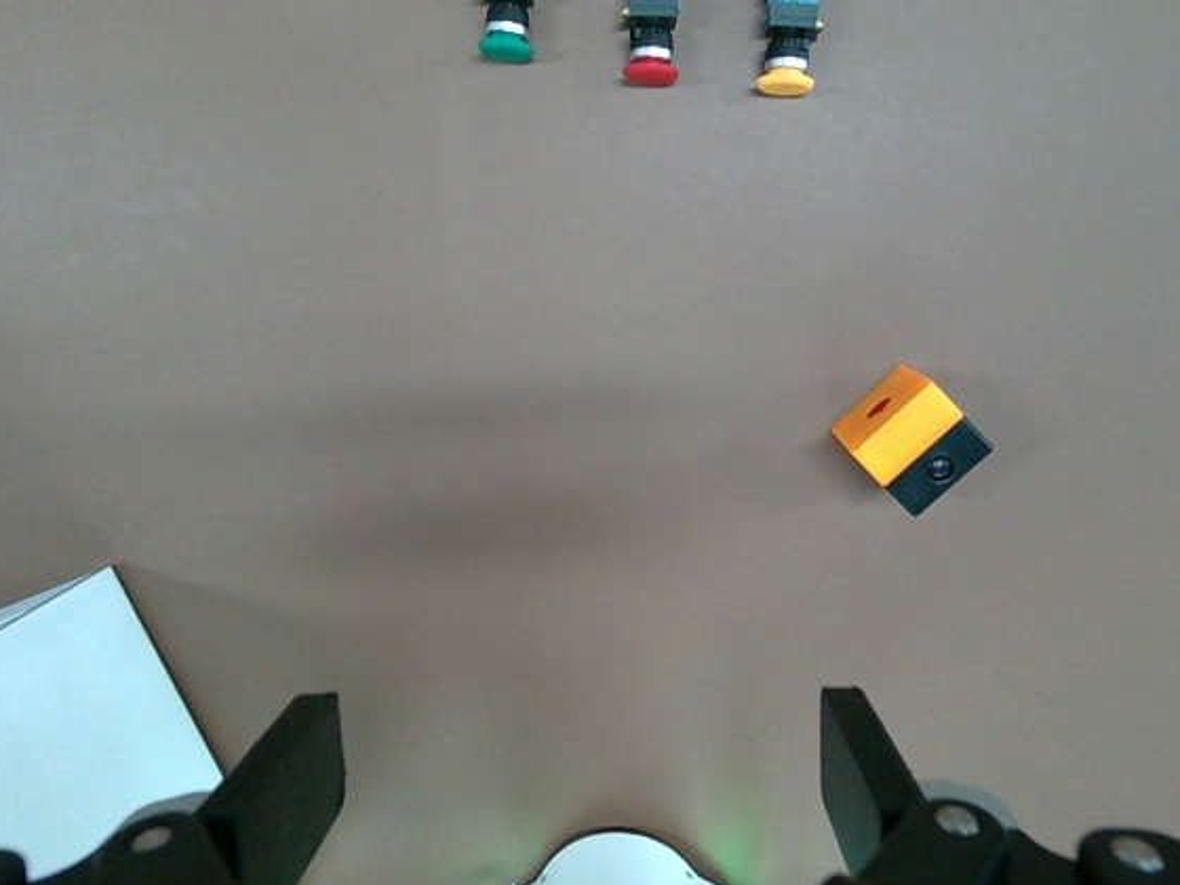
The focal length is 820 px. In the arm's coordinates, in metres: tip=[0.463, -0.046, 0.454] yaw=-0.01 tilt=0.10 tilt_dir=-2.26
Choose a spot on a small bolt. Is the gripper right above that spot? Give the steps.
Small bolt: at (1132, 852)
Spot straight below the gripper: (651, 370)
Offset right in the picture ≈ 0.073 m
Offset up in the picture ≈ 0.020 m, after correcting for the viewing angle (in raw pixels, the point is below the landing spot)
Picture right, in the arm's axes = (cos(yaw), sin(yaw)) = (cos(-0.01), sin(-0.01)) = (1.000, -0.010)
Picture up, in the arm's axes = (-sin(yaw), cos(yaw)) = (0.010, 1.000)
Move = offset right · picture right + offset up · picture up = 0.073 · (1.000, -0.010) + 0.020 · (0.010, 1.000) = (0.073, 0.019) m
Target = tip + move = (0.463, -0.046) + (0.073, 0.019) = (0.536, -0.027) m
Length of the move = √(0.073² + 0.019²) = 0.075 m
Lined up (within 0.02 m)? 0.075 ≥ 0.02, so no
